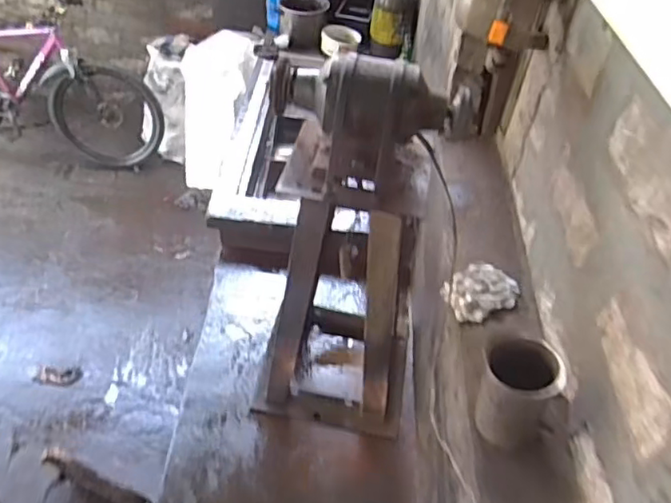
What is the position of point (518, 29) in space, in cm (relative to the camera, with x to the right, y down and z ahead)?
(38.2, -46.2, 122.7)

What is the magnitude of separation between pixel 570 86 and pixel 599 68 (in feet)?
0.533

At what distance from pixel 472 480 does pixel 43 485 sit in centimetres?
113.3

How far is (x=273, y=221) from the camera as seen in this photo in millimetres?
2222

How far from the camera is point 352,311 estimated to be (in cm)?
208.6

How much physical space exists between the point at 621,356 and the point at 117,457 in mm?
2124

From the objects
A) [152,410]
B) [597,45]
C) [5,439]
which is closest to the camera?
[597,45]

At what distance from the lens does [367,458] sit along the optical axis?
1.666 m

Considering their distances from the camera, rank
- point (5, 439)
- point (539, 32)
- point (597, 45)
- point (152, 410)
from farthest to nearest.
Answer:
point (152, 410)
point (5, 439)
point (539, 32)
point (597, 45)

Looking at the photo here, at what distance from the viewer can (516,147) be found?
65.99 inches

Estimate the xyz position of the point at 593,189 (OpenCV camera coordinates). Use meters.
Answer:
(0.505, -0.121, 1.155)

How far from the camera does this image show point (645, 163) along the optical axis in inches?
38.51

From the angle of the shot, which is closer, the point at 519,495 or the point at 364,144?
the point at 519,495

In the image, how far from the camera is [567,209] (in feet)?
4.252

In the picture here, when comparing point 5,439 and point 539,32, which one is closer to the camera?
point 539,32

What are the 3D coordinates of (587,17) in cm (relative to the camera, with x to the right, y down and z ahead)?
(54.0, -50.1, 126.2)

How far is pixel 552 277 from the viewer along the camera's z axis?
132.0 cm

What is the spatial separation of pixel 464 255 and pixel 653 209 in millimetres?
697

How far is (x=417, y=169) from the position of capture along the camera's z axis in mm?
1337

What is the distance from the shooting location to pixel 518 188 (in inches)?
64.50

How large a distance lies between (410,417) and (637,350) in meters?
0.933

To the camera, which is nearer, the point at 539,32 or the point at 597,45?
the point at 597,45

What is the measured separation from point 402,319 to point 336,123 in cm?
101.0
